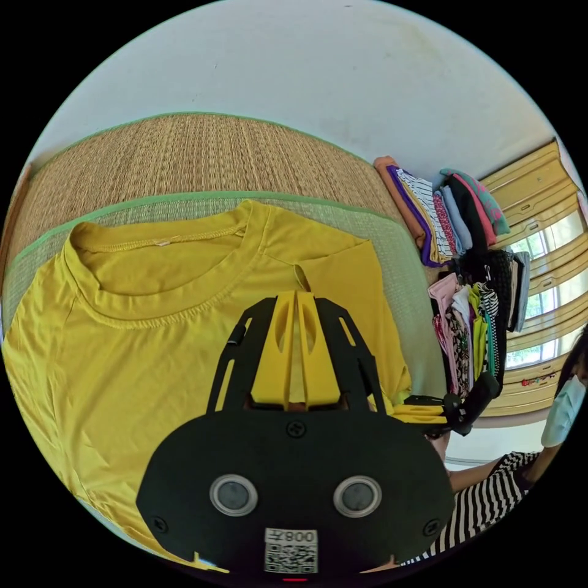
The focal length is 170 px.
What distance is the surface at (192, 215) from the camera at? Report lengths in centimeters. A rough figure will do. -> 24 centimeters
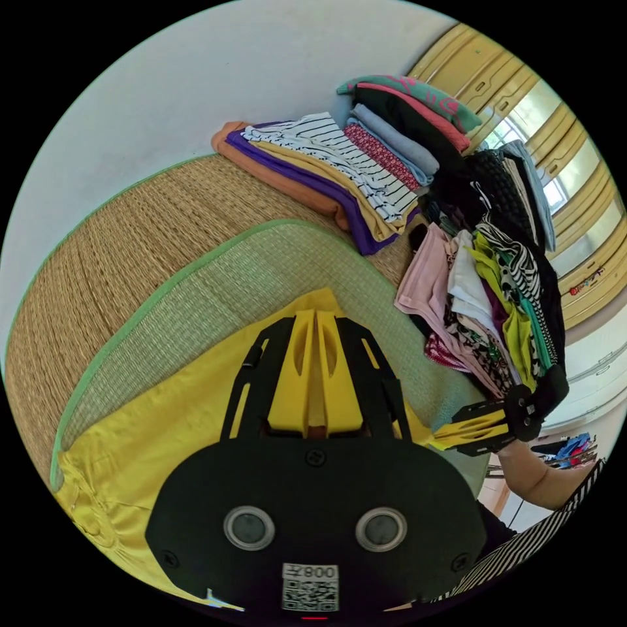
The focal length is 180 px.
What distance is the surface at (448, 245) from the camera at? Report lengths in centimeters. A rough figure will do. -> 45 centimeters
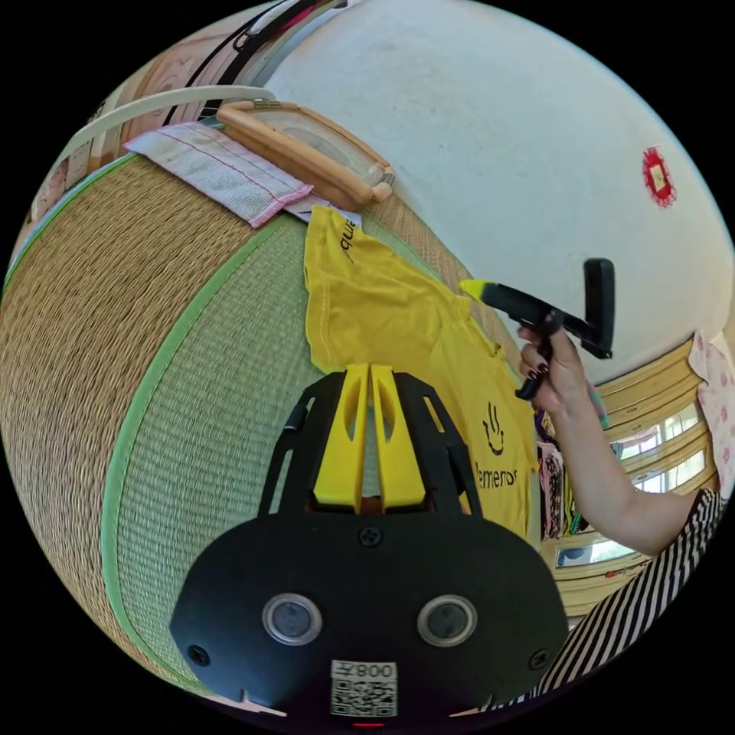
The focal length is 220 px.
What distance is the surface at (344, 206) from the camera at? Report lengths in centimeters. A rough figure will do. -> 41 centimeters
